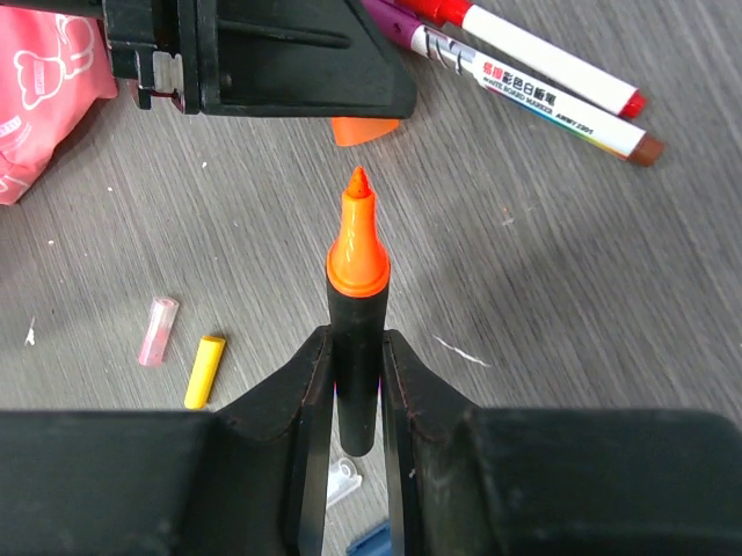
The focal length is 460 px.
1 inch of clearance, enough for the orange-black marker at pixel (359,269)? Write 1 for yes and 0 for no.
1
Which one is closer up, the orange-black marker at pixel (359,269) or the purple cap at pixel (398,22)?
It looks like the orange-black marker is nearer.
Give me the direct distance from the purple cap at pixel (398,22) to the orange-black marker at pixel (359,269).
Close to 124 millimeters.
